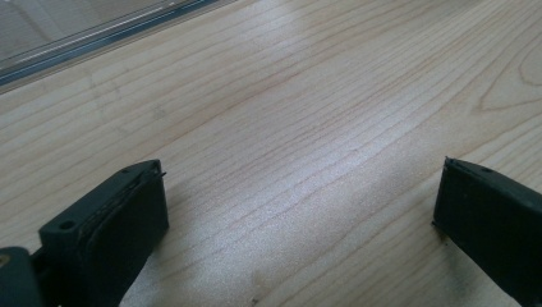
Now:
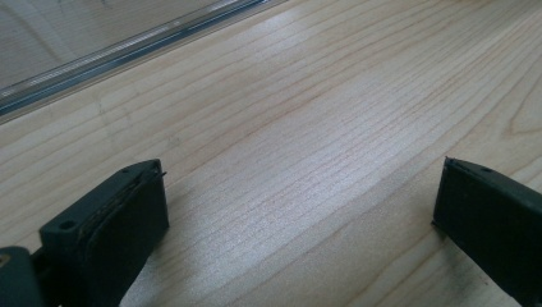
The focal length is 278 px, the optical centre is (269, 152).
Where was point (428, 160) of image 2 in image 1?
[400, 133]
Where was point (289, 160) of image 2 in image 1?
[267, 131]
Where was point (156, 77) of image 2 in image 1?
[145, 54]
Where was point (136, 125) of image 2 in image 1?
[124, 98]
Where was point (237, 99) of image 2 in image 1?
[221, 75]
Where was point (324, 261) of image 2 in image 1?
[294, 222]
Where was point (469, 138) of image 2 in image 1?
[440, 114]
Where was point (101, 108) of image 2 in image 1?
[92, 82]
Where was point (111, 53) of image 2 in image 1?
[104, 31]
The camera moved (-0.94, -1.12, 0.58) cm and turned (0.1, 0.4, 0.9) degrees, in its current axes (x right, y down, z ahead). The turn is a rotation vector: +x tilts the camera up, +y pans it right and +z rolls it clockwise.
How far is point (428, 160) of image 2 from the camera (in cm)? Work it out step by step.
Match in image 1: (400, 133)
Lens distortion: small
Without the rotation = (400, 133) rotated by (-0.1, -0.4, -0.9) degrees = (397, 132)
Parallax in x = 397 − 428 = -31 px
Pixels from centre = 397 − 269 = 128 px
Depth = (focal length × move right − pixels from centre × move ahead) / parallax = (278 × (-0.94) − 128 × 0.58) / (-31) = (-261.32 − 74.24) / (-31) = -335.56 / (-31) = 10.8 cm
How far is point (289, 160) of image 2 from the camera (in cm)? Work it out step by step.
Match in image 1: (267, 131)
Lens distortion: small
Without the rotation = (267, 131) rotated by (-0.1, -0.4, -0.9) degrees = (265, 132)
Parallax in y = 132 − 160 = -28 px
Pixels from centre = 132 − 152 = -20 px
Depth = (focal length × move down − pixels from centre × move ahead) / parallax = (278 × (-1.12) − (-20) × 0.58) / (-28) = (-311.36 − (-11.6)) / (-28) = -299.76 / (-28) = 10.7 cm
